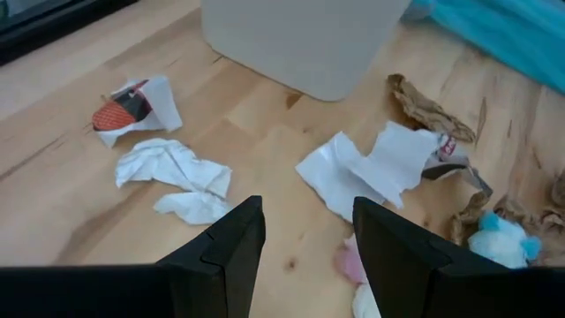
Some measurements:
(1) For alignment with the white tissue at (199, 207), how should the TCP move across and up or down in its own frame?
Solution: left by 0.079 m and down by 0.056 m
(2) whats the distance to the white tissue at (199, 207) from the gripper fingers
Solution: 0.143 m
